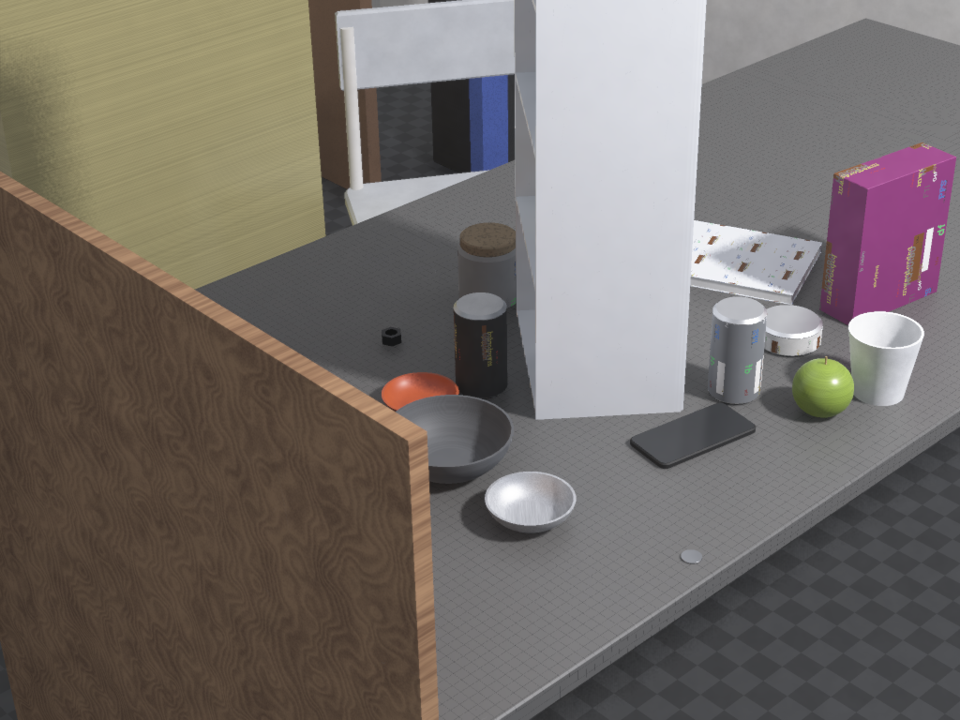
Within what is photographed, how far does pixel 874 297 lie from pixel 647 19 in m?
0.63

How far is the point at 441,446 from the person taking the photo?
1.96 m

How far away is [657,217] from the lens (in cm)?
187.7

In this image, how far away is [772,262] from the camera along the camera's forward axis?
7.605ft

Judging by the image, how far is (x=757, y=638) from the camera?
294.0 cm

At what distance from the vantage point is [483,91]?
14.042ft

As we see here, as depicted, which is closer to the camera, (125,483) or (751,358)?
(125,483)

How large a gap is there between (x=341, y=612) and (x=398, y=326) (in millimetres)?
762

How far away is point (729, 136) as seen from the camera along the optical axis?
107.77 inches

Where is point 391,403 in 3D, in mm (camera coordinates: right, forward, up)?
(-110, 2030, -54)

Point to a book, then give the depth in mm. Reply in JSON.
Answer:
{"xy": [751, 262], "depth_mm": 2319}

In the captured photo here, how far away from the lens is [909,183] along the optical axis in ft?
6.98

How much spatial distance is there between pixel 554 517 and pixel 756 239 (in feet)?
2.38

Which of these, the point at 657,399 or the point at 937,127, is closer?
the point at 657,399

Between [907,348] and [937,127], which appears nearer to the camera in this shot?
[907,348]

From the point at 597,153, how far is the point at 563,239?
0.11 meters

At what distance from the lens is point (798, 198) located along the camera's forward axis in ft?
8.30

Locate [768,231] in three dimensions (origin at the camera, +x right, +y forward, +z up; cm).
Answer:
(43.1, 243.6, 19.3)
